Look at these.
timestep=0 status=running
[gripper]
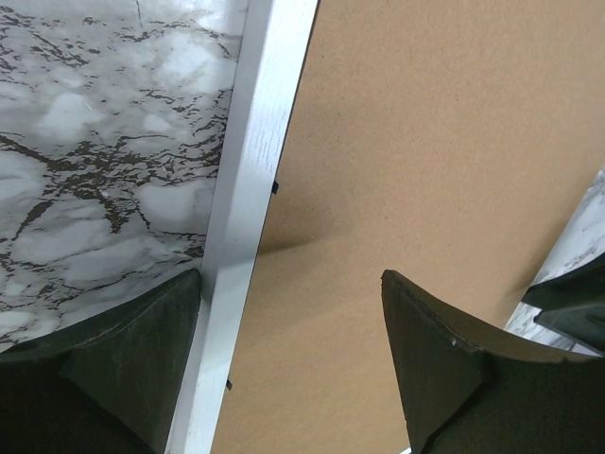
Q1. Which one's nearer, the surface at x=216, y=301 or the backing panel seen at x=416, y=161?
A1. The surface at x=216, y=301

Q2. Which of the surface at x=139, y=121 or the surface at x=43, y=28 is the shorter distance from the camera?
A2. The surface at x=43, y=28

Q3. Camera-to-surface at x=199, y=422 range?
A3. Approx. 17.6 cm

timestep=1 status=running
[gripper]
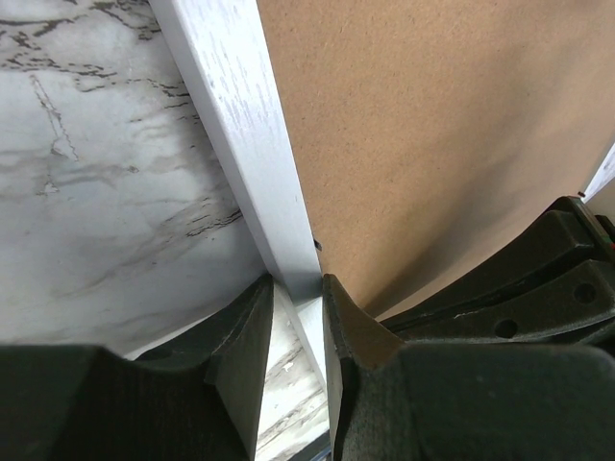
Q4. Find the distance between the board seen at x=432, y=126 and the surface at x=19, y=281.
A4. Approx. 14.0 cm

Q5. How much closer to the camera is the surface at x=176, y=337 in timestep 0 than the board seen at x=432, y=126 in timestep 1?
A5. 2.3 cm

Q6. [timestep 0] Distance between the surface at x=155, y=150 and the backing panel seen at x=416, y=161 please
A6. Approx. 11.9 cm

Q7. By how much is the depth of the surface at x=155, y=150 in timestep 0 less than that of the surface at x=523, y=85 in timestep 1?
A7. 5.1 cm

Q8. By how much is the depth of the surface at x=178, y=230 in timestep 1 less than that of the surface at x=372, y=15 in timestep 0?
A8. 2.2 cm

